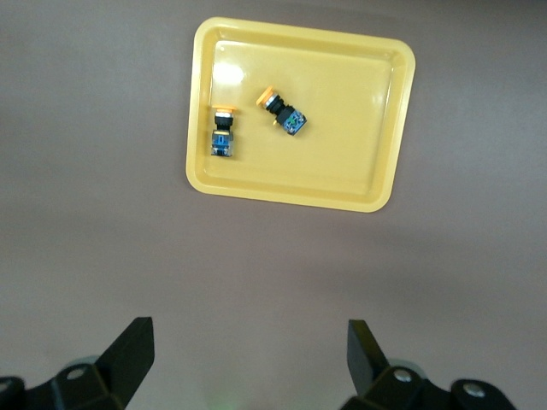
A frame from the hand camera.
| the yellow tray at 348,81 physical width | 33cm |
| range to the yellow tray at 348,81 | 52cm |
